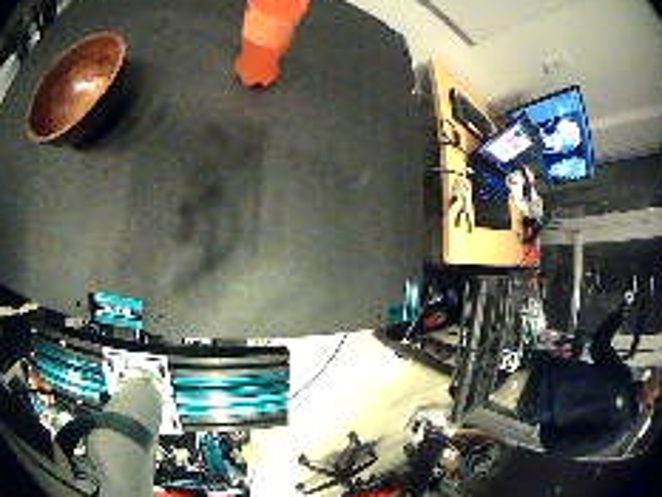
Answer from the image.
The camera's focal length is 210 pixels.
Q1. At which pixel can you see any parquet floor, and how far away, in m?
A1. I'd need a view that shows the parquet floor, and this one doesn't.

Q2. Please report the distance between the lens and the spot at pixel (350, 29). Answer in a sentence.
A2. By my estimate, the spot at pixel (350, 29) is 0.393 metres from the camera.

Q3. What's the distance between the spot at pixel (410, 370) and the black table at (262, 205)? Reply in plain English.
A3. Straight-line distance, the spot at pixel (410, 370) to the black table at (262, 205): 1.592 metres.

